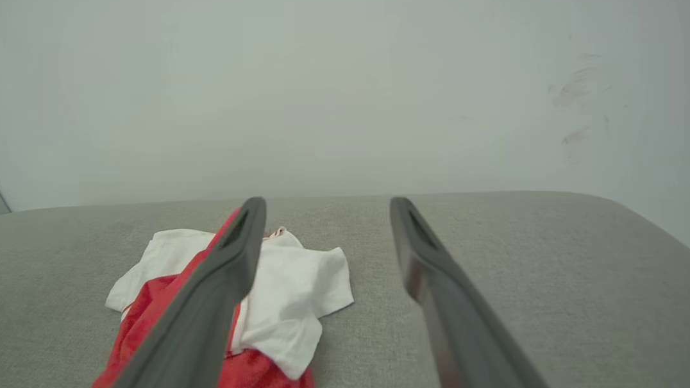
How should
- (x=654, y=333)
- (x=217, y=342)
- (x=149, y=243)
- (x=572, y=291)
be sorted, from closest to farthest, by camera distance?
1. (x=217, y=342)
2. (x=654, y=333)
3. (x=572, y=291)
4. (x=149, y=243)

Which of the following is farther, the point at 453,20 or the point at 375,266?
the point at 453,20

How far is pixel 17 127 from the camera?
67.5cm

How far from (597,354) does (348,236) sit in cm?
23.3

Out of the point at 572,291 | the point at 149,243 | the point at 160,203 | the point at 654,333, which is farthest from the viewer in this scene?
the point at 160,203

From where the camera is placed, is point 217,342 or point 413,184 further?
point 413,184

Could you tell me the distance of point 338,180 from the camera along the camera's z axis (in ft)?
2.200

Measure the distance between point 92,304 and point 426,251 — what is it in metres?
0.345

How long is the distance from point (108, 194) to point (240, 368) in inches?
31.03

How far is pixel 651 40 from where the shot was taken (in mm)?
517

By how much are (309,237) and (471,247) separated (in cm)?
17.7

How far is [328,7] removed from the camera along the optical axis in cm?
53.0

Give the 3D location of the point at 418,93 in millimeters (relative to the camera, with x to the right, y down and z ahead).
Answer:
(135, -187, 583)

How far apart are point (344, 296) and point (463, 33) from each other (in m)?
0.493

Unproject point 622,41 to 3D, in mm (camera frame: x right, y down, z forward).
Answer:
(464, -255, 522)

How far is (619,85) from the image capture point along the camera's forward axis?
0.553m

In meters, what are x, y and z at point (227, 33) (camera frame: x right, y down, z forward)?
(-0.219, -0.300, 0.558)

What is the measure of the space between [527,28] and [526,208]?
0.323 m

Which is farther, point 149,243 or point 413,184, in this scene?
point 413,184

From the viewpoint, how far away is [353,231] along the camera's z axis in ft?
1.238

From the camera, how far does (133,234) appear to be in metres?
0.401

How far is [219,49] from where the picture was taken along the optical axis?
57.1 centimetres

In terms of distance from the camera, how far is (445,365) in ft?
0.221
